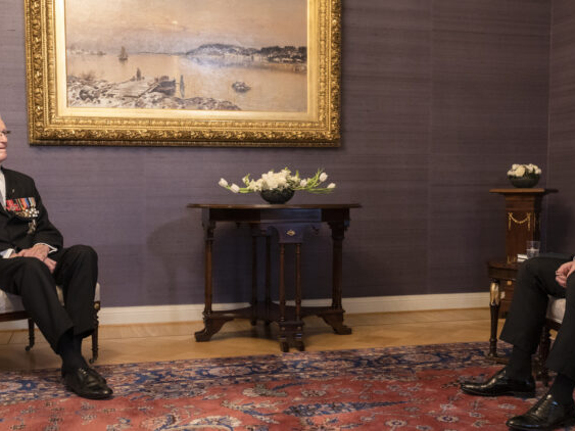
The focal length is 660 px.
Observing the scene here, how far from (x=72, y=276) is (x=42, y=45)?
1908mm

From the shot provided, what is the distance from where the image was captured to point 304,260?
5046 millimetres

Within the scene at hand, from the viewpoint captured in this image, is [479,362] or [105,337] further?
[105,337]

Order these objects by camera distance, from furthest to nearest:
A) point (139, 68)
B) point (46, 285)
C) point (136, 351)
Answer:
point (139, 68)
point (136, 351)
point (46, 285)

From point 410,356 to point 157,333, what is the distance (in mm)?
1732

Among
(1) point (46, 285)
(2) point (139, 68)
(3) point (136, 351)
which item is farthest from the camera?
(2) point (139, 68)

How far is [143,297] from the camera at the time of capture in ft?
15.8

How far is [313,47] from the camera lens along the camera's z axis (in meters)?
4.93

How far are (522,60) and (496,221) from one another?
1345 mm

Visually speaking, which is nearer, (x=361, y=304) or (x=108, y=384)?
(x=108, y=384)

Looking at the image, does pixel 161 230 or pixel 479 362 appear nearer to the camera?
pixel 479 362

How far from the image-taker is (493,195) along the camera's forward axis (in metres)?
5.36

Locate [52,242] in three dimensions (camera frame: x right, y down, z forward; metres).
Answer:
(-1.30, 0.15, 3.71)

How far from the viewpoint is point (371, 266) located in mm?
5163

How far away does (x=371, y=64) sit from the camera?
509 centimetres

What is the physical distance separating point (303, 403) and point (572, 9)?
3.98 metres

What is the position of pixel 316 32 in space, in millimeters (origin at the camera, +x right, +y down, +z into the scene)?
(215, -1373, 4925)

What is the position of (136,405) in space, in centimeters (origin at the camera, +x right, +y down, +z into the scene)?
(-67, 84, 294)

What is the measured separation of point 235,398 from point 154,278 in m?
1.98

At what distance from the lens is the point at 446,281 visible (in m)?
5.33

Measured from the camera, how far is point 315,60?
4929mm

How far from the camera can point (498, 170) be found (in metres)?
5.36

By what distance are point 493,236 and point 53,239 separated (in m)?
3.43
